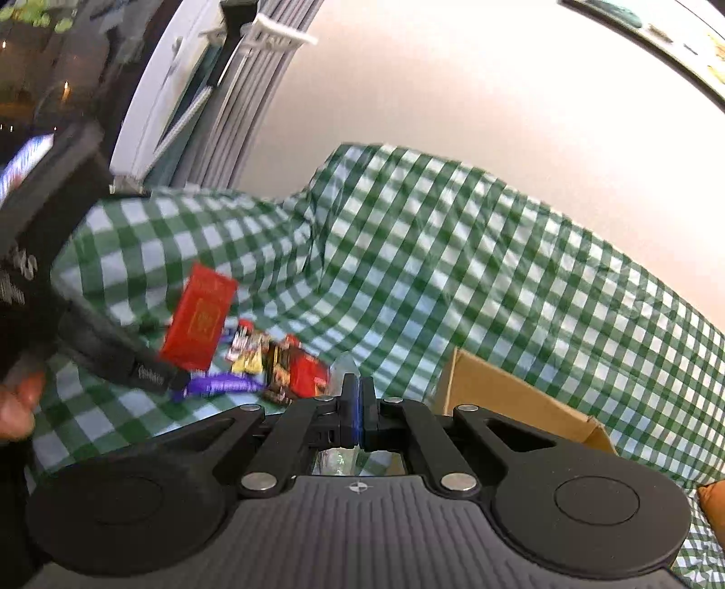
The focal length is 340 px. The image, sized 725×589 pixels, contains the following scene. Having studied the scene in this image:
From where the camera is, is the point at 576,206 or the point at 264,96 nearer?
the point at 576,206

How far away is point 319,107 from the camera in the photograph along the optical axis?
0.94 m

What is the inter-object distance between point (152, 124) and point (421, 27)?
915 millimetres

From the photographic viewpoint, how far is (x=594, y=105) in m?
0.66

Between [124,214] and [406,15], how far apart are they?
1.05 metres

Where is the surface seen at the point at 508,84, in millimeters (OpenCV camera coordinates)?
(418, -611, 736)

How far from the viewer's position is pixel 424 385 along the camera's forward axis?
0.61 m

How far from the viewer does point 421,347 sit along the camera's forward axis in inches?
26.89

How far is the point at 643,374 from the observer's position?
0.56 metres

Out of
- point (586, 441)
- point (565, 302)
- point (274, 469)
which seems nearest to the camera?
point (274, 469)

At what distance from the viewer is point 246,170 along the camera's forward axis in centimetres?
105.2

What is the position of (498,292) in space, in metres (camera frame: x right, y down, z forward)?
(0.285, -0.022, 0.653)

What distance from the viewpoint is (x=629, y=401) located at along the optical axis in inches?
21.96

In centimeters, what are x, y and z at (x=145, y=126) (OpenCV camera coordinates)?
(-70.4, -58.6, 84.4)

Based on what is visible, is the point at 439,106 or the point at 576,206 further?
the point at 439,106

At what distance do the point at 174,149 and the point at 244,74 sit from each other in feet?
1.02

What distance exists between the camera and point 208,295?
23.3 cm

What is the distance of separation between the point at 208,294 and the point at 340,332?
448mm

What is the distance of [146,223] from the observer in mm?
342

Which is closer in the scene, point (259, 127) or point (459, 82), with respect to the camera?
point (459, 82)

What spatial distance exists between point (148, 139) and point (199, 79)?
295 millimetres

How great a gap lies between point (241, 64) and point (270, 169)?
38.8 centimetres

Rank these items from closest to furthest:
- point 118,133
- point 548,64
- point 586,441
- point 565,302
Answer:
point 586,441 → point 565,302 → point 548,64 → point 118,133
